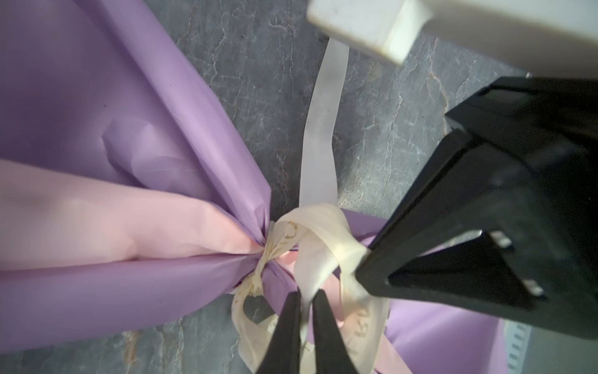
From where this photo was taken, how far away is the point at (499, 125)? 7.2cm
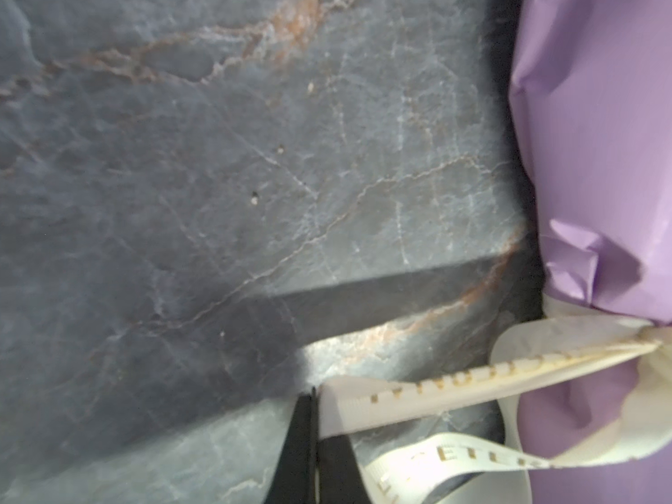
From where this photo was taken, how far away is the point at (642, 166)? 8.7cm
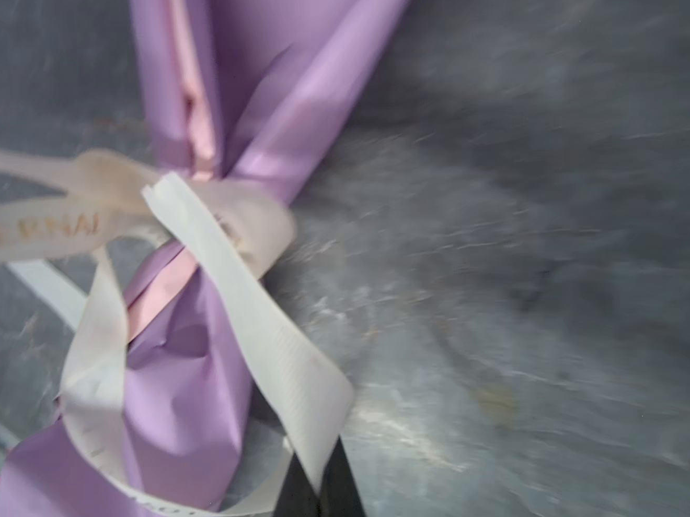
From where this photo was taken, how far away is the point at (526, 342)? 18.8cm
